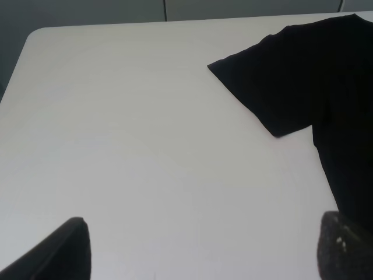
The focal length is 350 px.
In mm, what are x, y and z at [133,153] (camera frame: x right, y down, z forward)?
(-69, 21, 469)

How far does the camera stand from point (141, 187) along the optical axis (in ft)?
1.428

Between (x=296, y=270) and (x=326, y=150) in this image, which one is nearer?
(x=296, y=270)

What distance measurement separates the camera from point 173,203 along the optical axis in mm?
420

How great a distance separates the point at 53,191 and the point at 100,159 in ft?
0.222

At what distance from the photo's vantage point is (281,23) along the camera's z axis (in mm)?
655

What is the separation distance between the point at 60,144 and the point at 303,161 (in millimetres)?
321

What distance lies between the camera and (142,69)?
22.88 inches

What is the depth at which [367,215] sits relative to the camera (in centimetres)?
40.9

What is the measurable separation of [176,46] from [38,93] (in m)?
0.239

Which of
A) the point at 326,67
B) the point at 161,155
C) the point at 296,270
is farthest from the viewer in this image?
the point at 326,67

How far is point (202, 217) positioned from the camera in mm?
408

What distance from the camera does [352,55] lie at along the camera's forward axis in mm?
590

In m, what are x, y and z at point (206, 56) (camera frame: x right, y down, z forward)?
(0.034, -0.137, 0.598)

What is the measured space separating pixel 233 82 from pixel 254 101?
5.2cm

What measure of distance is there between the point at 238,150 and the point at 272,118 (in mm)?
80

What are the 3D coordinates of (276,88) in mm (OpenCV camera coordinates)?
(138, -75, 545)

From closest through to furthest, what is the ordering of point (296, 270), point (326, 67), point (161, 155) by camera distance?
point (296, 270) < point (161, 155) < point (326, 67)

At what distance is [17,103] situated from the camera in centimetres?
53.2

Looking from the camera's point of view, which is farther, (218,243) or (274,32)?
(274,32)

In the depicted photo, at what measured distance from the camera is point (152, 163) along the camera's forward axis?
45.8cm

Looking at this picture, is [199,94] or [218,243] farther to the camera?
[199,94]

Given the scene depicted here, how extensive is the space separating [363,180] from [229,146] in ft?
0.553
